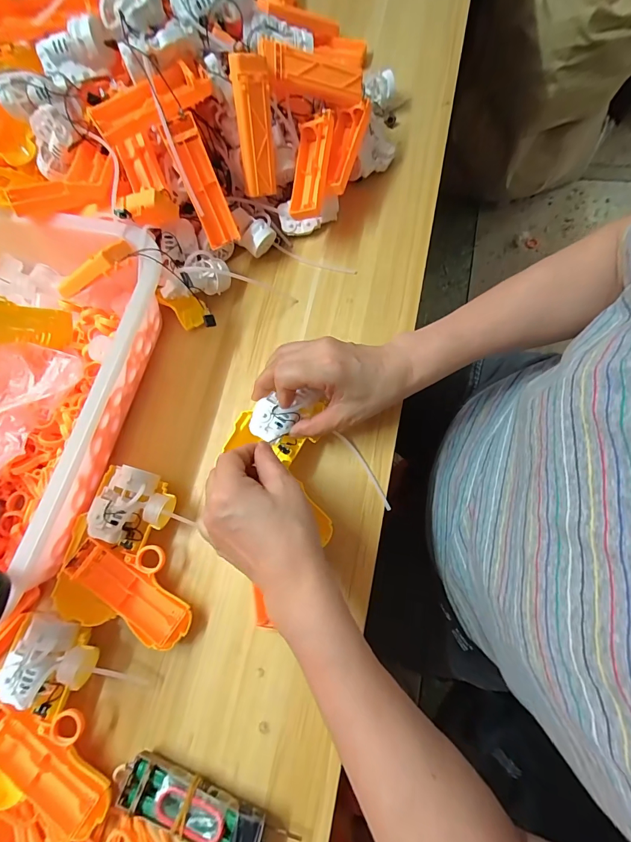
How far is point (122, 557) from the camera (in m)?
0.315
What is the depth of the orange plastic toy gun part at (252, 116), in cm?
36.5
